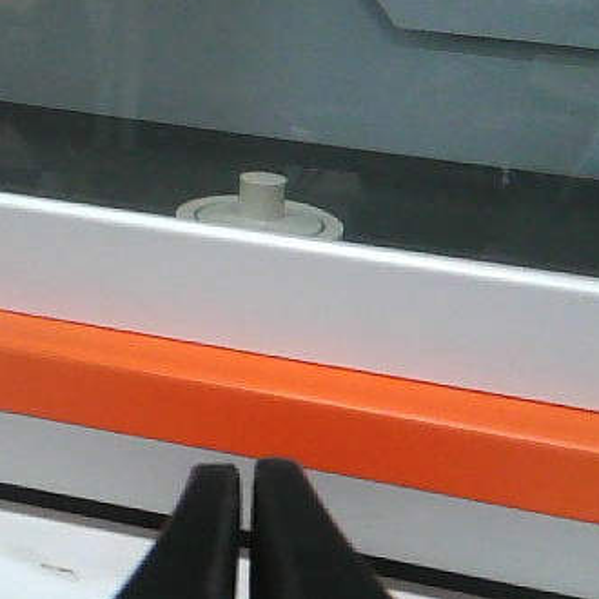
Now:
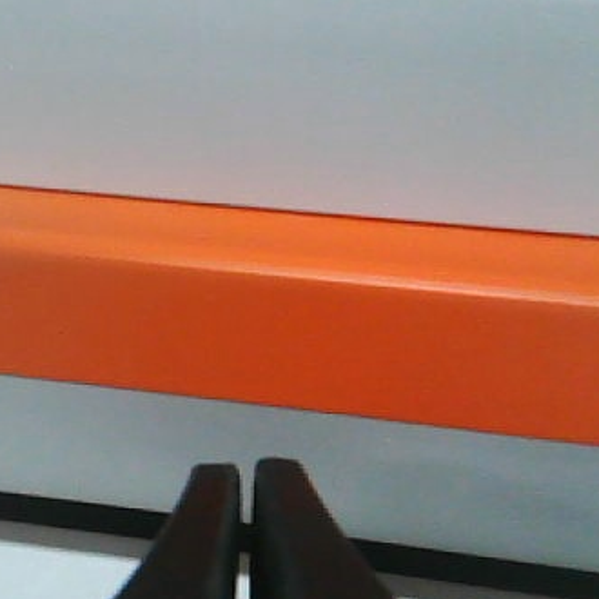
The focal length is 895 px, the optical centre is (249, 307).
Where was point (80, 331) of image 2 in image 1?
[235, 434]
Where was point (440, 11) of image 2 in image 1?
[439, 281]
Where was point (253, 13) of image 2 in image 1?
[340, 271]
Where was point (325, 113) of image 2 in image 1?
[374, 324]
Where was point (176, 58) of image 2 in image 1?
[295, 288]
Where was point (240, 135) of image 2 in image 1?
[326, 330]
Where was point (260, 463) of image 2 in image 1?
on the gripper
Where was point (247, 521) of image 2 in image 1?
on the gripper
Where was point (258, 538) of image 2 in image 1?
on the gripper
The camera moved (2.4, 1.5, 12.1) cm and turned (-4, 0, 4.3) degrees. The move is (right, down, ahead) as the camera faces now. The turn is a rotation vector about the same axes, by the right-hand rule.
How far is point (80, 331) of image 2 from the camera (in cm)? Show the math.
In image 1: (235, 434)
Lens distortion: small
With the camera's turn undone = (235, 434) rotated by (4, 0, -4.3) degrees = (242, 372)
Disparity in x = 242 - 80 = 162 px
Pixels from centre = 242 - 249 = -7 px
Depth = (focal length × move right - pixels from centre × move ahead) / disparity = (895 × 2.4 - (-7) × 12.1) / 162 = (2148 - (-84.7)) / 162 = 2232.7 / 162 = 13.8 cm
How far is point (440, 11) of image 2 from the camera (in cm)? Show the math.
In image 1: (439, 281)
Lens distortion: small
With the camera's turn undone = (439, 281) rotated by (4, 0, -4.3) degrees = (435, 204)
Disparity in y = 204 - 11 = 193 px
Pixels from centre = 204 - 307 = -103 px
Depth = (focal length × move down - pixels from centre × move ahead) / disparity = (895 × 1.5 - (-103) × 12.1) / 193 = (1342.5 - (-1246.3)) / 193 = 2588.8 / 193 = 13.4 cm
